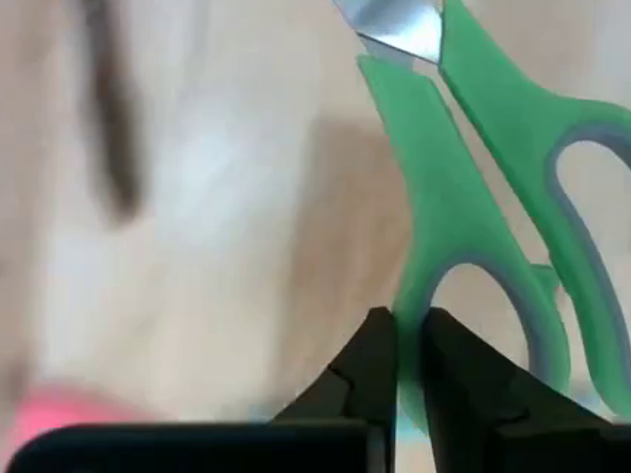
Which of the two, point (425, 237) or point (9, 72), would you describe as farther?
point (9, 72)

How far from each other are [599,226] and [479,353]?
0.108 metres

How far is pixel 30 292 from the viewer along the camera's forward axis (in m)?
0.184

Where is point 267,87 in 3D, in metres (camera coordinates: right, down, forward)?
(-0.016, -0.050, 0.163)

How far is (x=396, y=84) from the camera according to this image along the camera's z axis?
0.112 metres

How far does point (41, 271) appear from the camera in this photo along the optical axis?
18.2 cm

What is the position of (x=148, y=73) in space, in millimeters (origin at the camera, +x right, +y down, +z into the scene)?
(-55, -54, 167)

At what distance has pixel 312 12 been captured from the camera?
15.8 cm

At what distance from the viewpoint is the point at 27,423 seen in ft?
0.620

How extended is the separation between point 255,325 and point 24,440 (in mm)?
103

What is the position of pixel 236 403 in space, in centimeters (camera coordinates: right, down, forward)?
(-2.9, 6.3, 18.0)

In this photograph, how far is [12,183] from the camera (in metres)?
0.179

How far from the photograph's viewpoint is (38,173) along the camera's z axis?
17.7cm

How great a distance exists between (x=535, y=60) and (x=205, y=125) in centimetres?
11.2

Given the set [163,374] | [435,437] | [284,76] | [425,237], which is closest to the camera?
[435,437]

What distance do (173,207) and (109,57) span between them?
5.3 cm

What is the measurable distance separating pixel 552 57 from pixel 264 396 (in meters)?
0.156

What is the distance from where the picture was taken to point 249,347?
0.176m

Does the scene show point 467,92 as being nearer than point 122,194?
Yes

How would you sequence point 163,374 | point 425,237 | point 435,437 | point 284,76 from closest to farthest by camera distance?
point 435,437 < point 425,237 < point 284,76 < point 163,374

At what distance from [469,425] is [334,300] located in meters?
0.110

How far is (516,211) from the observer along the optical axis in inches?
6.23

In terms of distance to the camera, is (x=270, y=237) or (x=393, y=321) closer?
(x=393, y=321)
